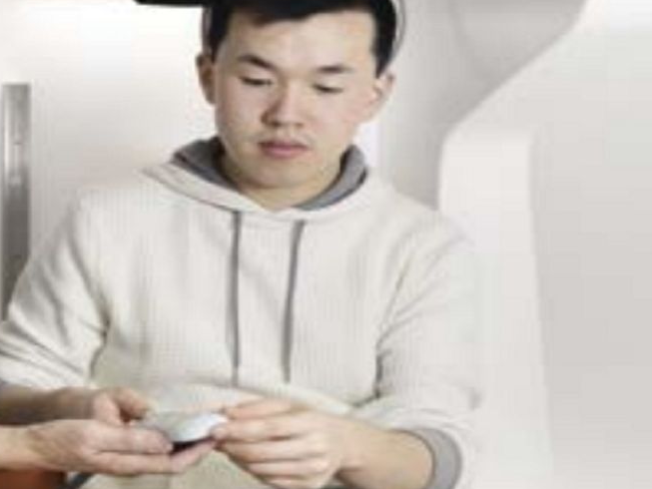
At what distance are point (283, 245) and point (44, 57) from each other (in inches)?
16.0

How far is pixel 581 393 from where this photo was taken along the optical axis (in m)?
2.88

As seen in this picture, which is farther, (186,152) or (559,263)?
(559,263)

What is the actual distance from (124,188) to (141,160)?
33 cm

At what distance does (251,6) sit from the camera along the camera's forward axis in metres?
1.81

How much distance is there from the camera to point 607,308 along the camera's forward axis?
2.90 meters

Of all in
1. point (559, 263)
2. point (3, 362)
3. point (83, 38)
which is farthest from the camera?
point (559, 263)

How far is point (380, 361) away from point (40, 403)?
0.96ft

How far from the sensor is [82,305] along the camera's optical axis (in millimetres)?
1847

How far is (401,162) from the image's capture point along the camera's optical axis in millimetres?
2217

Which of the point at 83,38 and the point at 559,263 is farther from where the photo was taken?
the point at 559,263

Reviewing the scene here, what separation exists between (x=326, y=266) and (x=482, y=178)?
0.32 m

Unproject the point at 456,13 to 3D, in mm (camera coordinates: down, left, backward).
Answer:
(-220, -124, -2167)

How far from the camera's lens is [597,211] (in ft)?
9.50

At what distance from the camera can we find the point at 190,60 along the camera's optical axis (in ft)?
7.31

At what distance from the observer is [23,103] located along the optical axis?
2.13 meters

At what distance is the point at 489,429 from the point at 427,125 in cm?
30

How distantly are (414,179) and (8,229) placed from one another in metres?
0.39

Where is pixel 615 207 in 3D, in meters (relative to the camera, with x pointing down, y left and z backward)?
(-0.05, -0.37, -2.90)

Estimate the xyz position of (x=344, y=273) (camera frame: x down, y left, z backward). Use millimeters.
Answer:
(24, -16, -1869)

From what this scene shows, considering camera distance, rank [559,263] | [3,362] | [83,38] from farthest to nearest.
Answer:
[559,263] > [83,38] > [3,362]

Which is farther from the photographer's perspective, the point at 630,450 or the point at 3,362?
the point at 630,450

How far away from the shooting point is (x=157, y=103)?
221 cm
